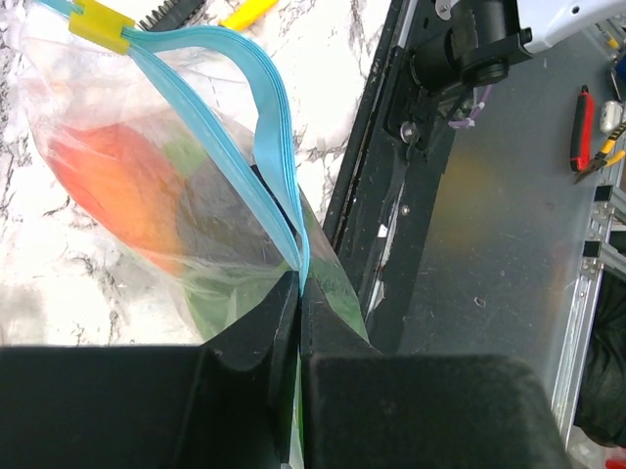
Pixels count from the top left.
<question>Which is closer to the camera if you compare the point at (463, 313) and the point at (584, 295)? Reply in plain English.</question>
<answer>The point at (463, 313) is in front.</answer>
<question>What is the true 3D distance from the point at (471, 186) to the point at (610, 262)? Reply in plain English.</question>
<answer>My estimate is 379mm.</answer>
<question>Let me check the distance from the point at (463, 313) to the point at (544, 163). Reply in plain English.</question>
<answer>Around 300mm.</answer>
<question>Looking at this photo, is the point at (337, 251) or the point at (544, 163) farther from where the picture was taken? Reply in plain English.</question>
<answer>The point at (544, 163) is farther.</answer>
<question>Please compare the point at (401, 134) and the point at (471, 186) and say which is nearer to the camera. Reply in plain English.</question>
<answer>Closer: the point at (401, 134)</answer>
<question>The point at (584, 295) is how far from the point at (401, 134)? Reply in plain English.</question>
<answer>I get 503mm.</answer>
